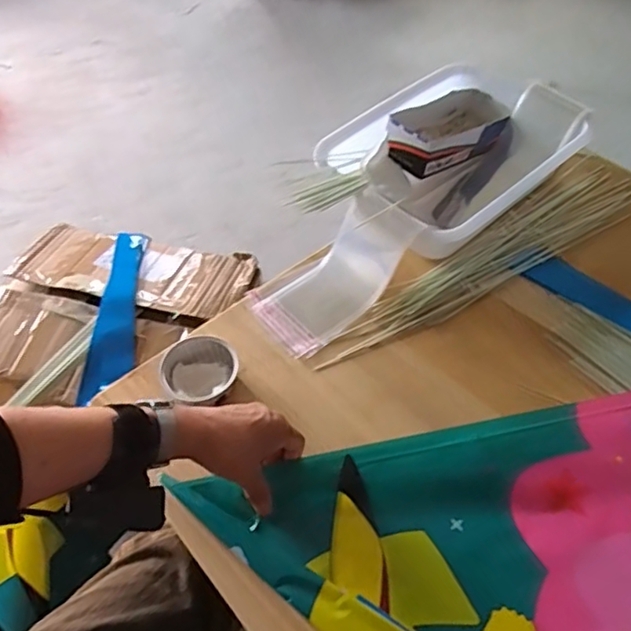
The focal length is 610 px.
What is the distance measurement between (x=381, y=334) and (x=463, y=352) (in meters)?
0.097

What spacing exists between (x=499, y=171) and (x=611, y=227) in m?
0.194

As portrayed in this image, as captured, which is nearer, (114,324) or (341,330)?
(341,330)

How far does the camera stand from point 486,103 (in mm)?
927

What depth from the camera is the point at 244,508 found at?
59.4cm

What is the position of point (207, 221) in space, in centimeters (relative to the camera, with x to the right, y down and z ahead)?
(-29.3, -25.5, 165.5)

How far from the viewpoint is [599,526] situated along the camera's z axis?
575mm

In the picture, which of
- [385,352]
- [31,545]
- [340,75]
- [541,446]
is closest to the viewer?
[541,446]

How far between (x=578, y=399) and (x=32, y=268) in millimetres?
894

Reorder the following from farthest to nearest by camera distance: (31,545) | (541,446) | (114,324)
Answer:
(114,324) → (31,545) → (541,446)

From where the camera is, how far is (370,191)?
759 millimetres

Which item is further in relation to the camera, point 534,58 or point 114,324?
point 534,58

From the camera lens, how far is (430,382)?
2.237 feet

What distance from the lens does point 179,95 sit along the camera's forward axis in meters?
2.044

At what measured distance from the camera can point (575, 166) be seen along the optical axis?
0.887m

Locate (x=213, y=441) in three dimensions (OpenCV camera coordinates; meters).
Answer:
(-0.086, 0.106, 0.511)

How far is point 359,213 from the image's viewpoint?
2.458 ft

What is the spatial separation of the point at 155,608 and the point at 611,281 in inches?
25.18

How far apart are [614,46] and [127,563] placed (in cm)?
244.2

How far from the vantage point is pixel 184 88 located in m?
2.080

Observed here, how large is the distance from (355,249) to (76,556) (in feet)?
1.923

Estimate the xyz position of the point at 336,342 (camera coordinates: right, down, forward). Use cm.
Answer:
(2.4, 3.2, 71.5)

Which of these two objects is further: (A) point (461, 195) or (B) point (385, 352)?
(A) point (461, 195)
